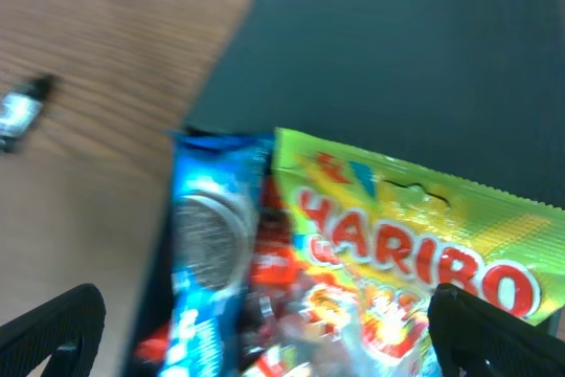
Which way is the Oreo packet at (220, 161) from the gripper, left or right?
left
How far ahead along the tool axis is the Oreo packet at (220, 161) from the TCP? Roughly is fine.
approx. 78 millimeters
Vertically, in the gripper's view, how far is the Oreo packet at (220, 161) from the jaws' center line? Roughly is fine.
16 millimeters up
